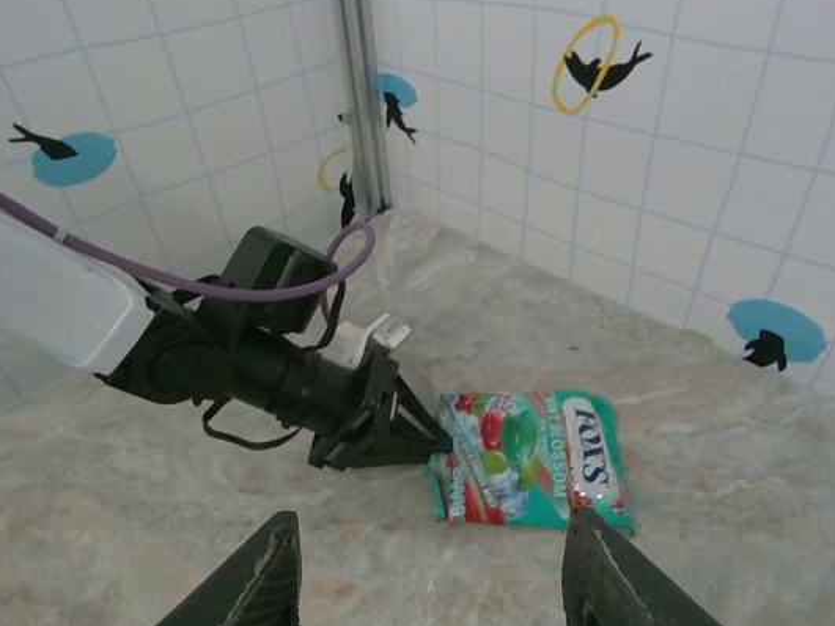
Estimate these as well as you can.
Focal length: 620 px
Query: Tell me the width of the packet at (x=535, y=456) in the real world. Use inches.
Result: That'd be about 5.4 in.
